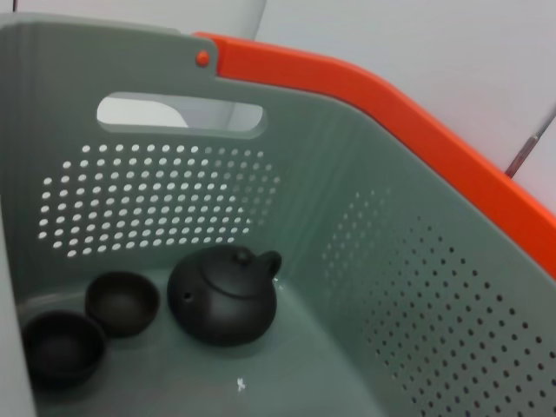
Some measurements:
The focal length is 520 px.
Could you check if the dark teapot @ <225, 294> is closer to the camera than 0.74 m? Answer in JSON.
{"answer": true}
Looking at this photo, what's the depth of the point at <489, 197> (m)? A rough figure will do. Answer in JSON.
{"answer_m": 0.30}
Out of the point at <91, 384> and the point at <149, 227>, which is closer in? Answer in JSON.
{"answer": "point at <91, 384>"}
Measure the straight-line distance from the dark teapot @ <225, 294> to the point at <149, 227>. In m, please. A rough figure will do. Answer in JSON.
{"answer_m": 0.07}
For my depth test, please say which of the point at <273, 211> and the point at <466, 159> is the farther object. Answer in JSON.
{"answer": "point at <273, 211>"}
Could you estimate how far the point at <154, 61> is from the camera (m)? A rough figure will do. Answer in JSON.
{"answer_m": 0.29}
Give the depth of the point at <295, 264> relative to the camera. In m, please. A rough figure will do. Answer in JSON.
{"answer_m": 0.44}
